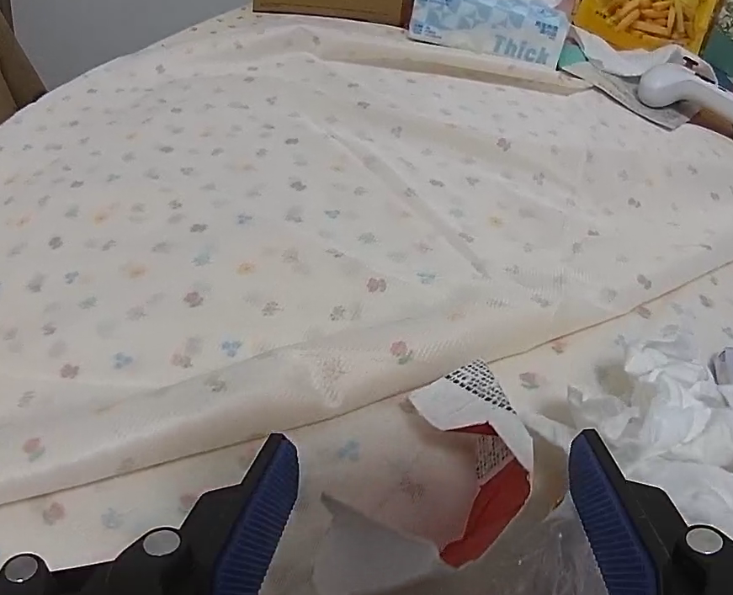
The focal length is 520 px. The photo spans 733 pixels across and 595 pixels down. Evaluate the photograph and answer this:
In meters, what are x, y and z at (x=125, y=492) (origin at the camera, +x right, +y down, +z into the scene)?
(-0.075, 0.058, 0.138)

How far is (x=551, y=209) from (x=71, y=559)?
0.853ft

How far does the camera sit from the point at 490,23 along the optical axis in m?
0.390

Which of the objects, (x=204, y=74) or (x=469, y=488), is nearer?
(x=469, y=488)

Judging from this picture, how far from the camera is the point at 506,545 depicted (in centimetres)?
13.6

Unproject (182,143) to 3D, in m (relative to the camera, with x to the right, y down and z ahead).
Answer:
(-0.106, -0.087, 0.273)

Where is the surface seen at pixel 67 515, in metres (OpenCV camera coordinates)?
(-0.093, 0.065, 0.129)

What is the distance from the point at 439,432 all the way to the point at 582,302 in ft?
0.285

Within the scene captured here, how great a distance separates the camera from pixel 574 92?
0.387 metres

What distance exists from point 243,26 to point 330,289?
36.2 centimetres

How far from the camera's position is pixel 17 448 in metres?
0.126

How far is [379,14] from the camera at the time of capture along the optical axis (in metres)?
0.448

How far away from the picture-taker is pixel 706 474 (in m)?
0.103

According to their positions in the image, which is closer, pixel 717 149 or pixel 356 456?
pixel 356 456

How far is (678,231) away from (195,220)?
9.93 inches

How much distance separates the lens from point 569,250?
23.0cm

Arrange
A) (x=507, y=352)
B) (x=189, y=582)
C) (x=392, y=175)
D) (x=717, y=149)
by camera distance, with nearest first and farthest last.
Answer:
(x=189, y=582) < (x=507, y=352) < (x=392, y=175) < (x=717, y=149)

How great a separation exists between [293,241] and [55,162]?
164 millimetres

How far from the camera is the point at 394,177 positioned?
26.3cm

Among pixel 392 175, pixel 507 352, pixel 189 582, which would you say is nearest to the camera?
pixel 189 582

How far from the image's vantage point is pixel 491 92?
1.198 ft

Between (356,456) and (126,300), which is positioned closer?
(356,456)

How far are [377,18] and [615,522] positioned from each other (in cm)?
48.6
